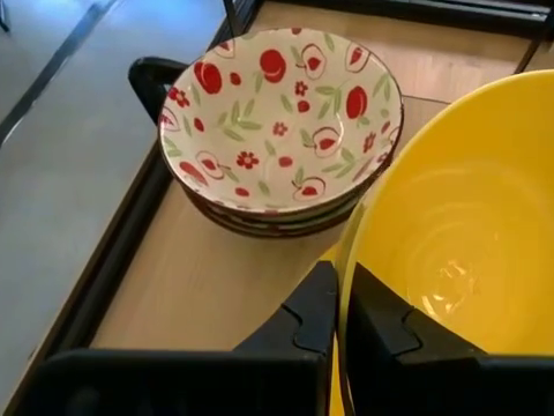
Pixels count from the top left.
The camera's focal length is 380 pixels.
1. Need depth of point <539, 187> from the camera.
Roughly 13.1 cm from the viewpoint.
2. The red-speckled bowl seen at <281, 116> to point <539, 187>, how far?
Roughly 14.9 cm.
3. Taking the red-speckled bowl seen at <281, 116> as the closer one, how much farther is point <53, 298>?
96.3 cm.
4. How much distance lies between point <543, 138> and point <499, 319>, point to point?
About 6.8 cm apart.
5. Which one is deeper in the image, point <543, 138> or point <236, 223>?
Point <236, 223> is further.
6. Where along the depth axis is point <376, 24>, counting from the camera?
I'd say 35.2 cm.
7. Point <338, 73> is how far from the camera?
I'd estimate 21.2 cm.
